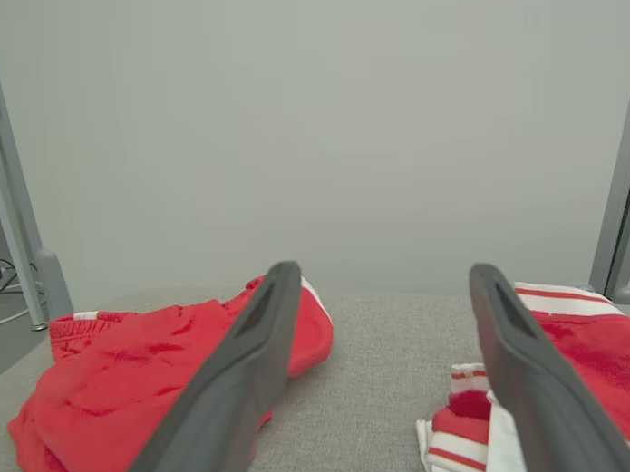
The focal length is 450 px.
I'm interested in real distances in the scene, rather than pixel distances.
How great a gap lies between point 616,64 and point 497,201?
24.6 cm

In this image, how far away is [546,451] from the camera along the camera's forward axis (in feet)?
0.190

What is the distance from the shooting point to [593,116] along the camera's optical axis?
1.860 feet

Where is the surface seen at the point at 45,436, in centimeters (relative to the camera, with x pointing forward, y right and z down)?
(25.2, -13.9, 10.5)

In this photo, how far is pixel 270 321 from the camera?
0.086 m

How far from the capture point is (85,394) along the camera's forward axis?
270mm

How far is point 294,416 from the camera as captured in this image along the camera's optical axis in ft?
0.920

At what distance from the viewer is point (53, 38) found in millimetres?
735

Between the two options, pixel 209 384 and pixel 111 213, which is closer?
pixel 209 384

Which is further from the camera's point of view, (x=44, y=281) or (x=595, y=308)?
(x=44, y=281)

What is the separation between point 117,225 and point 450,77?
0.608m

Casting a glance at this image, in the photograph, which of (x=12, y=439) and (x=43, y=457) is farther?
(x=12, y=439)

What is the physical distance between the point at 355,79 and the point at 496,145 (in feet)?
0.736

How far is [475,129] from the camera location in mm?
617

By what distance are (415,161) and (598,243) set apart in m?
0.316

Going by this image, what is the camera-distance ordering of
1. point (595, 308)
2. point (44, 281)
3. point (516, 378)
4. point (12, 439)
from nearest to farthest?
1. point (516, 378)
2. point (595, 308)
3. point (12, 439)
4. point (44, 281)

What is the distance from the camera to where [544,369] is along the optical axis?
6.7cm

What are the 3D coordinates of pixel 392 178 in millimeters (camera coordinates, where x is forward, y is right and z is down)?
(676, 120, -87)

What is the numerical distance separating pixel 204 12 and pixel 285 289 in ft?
2.201

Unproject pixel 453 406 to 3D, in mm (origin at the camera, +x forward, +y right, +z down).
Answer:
(243, 79, 99)

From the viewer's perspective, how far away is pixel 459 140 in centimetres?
63.0

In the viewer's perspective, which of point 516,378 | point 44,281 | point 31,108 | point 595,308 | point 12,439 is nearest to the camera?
point 516,378

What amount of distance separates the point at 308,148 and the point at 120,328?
17.42 inches
